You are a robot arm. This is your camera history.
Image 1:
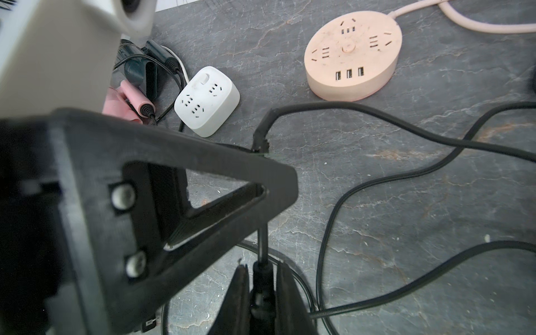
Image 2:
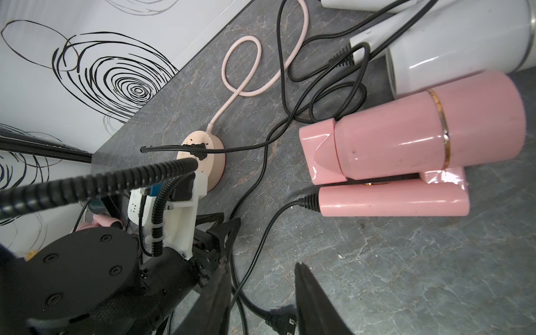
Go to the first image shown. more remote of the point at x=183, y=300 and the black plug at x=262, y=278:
the point at x=183, y=300
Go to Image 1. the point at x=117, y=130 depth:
54 mm
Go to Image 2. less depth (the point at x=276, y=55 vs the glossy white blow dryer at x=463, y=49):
the glossy white blow dryer at x=463, y=49
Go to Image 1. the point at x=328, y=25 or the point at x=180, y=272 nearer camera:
the point at x=180, y=272
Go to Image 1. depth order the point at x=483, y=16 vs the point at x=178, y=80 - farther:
the point at x=178, y=80
